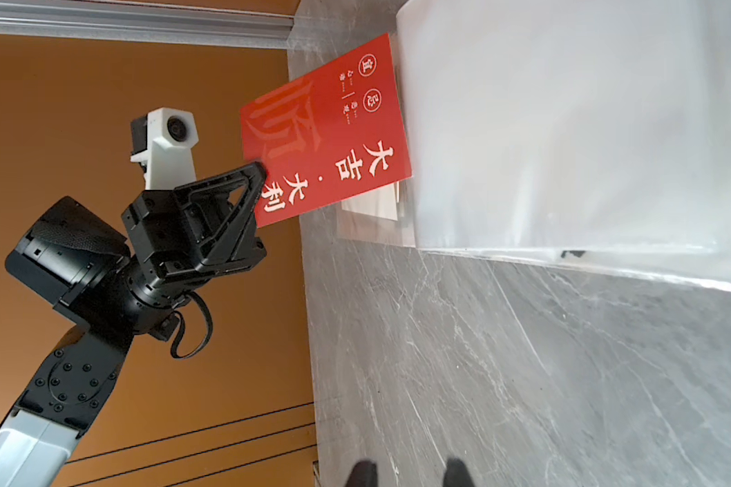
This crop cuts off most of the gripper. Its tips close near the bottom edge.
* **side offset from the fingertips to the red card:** left 6.4 cm
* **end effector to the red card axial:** 26.5 cm
